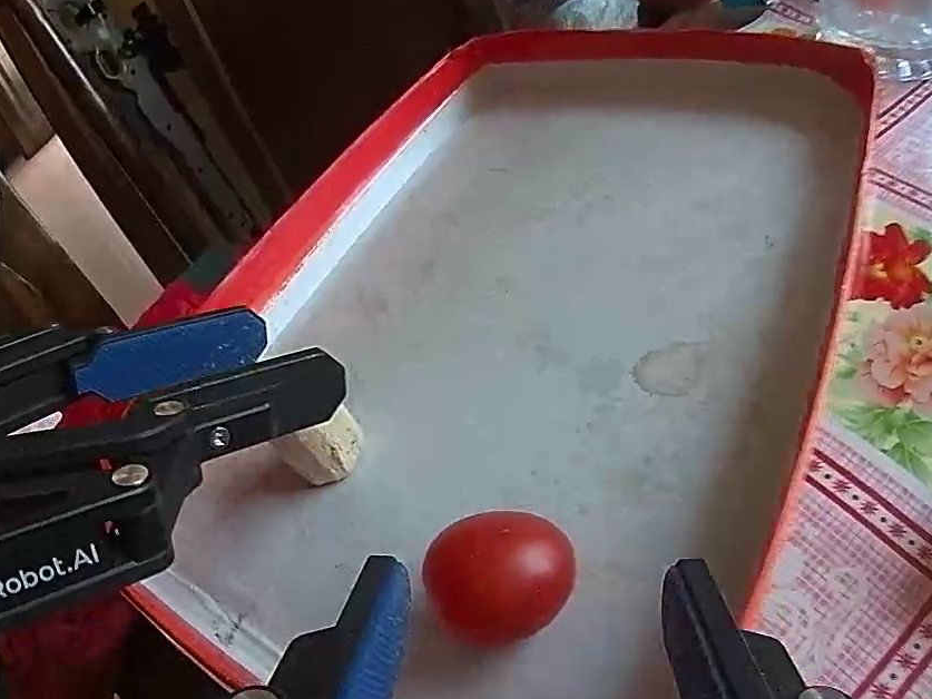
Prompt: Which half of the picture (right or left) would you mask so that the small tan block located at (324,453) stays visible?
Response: Right.

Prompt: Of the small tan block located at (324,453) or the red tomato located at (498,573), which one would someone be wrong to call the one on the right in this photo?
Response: The small tan block.

